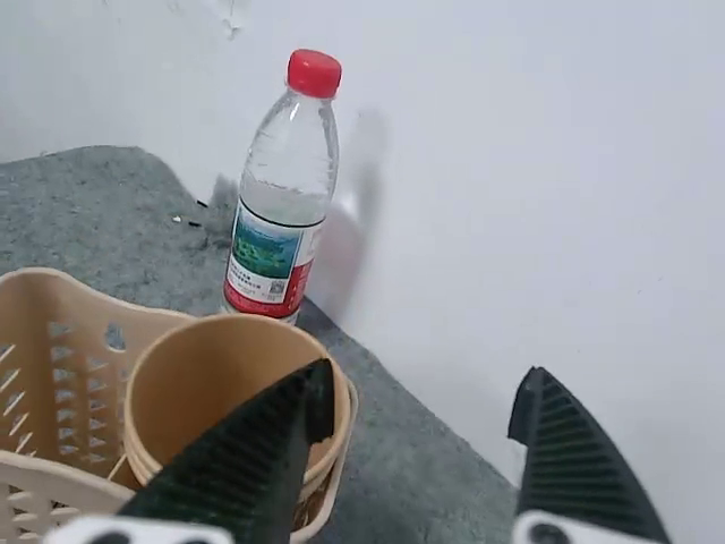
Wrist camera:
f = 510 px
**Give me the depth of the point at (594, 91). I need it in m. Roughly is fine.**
approx. 0.28 meters

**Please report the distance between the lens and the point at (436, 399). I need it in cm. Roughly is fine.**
approx. 40 centimeters

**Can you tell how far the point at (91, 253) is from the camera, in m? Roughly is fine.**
approx. 0.44 meters

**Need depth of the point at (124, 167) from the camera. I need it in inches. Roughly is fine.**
approx. 21 inches

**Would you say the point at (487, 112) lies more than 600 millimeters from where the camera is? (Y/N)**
N

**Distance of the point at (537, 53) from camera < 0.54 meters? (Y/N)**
Y

